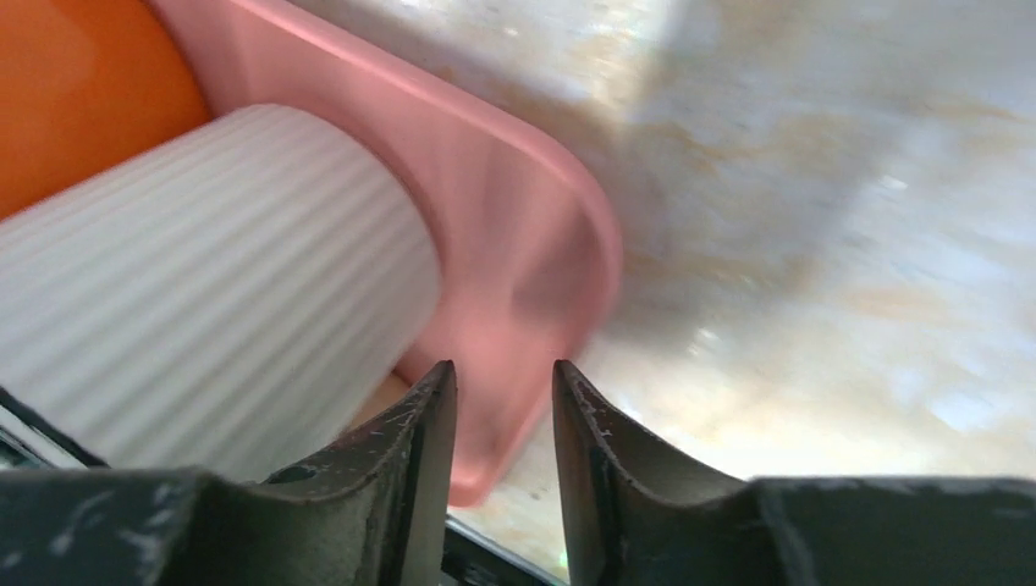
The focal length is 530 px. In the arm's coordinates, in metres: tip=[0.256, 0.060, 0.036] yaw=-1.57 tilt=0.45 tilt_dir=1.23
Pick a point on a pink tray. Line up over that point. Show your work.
Pink tray: pixel (508, 198)
Going straight down, the gripper lands at: (530, 327)
Offset right in the picture ≈ -0.007 m
Offset up in the picture ≈ 0.043 m
Picture right, in the arm's axes = (cos(yaw), sin(yaw)) = (cos(-1.57), sin(-1.57)) = (0.001, -1.000)
Picture up, in the arm's axes = (-sin(yaw), cos(yaw)) = (1.000, 0.001)
Move = offset right * picture right + offset up * picture up = -0.007 * (0.001, -1.000) + 0.043 * (1.000, 0.001) = (0.043, 0.007) m
Goal = tip + move = (0.256, 0.060) + (0.043, 0.007) = (0.299, 0.067) m
Distance to move = sqrt(0.043^2 + 0.007^2) = 0.044 m
Lined up before moving (within 0.02 m)? 0.044 >= 0.02, so no
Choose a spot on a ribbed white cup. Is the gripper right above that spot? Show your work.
Ribbed white cup: pixel (221, 275)
Going straight down, the gripper lands at: (530, 327)
Offset right in the picture ≈ -0.045 m
Offset up in the picture ≈ 0.046 m
Picture right, in the arm's axes = (cos(yaw), sin(yaw)) = (cos(-1.57), sin(-1.57)) = (0.001, -1.000)
Picture up, in the arm's axes = (-sin(yaw), cos(yaw)) = (1.000, 0.001)
Move = offset right * picture right + offset up * picture up = -0.045 * (0.001, -1.000) + 0.046 * (1.000, 0.001) = (0.046, 0.045) m
Goal = tip + move = (0.256, 0.060) + (0.046, 0.045) = (0.302, 0.105) m
Distance to move = sqrt(0.046^2 + 0.045^2) = 0.064 m
Lined up (within 0.02 m)? 0.064 >= 0.02, so no
